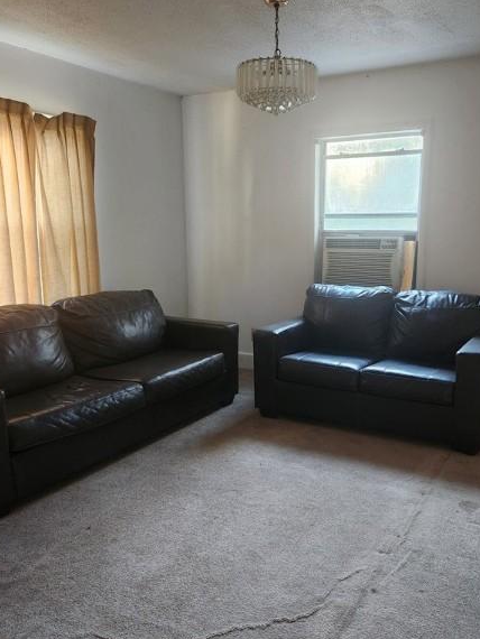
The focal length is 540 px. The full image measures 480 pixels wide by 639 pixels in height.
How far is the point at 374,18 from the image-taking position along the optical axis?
9.74ft

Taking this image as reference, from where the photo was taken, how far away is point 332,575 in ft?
6.81

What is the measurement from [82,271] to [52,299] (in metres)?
0.36

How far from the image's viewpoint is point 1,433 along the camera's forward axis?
248 cm

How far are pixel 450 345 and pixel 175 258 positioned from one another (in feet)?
8.81

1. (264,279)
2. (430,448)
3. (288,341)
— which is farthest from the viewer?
(264,279)

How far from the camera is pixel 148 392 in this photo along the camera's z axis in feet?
10.6

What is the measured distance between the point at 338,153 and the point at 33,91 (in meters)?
2.33

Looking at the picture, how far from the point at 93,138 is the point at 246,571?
324 cm

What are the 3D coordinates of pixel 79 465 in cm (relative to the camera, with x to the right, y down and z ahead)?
(-85, 77, 289)

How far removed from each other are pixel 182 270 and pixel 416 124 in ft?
8.11

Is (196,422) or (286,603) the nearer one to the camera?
(286,603)

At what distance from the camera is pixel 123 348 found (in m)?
3.74

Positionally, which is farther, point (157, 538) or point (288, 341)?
point (288, 341)

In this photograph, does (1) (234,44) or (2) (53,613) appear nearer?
(2) (53,613)

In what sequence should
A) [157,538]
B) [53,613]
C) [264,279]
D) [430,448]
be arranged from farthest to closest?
[264,279], [430,448], [157,538], [53,613]

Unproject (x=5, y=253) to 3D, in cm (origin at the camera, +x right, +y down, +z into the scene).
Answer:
(-150, -42, 353)

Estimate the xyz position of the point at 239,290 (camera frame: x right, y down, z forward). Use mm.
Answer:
(-3, -268, 5074)

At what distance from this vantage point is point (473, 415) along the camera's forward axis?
3.02 m

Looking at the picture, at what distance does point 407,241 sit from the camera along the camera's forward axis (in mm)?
4223

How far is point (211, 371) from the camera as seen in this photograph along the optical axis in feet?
12.3

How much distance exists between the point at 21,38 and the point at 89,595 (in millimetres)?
3202

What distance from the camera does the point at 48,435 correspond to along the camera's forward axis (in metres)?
2.68
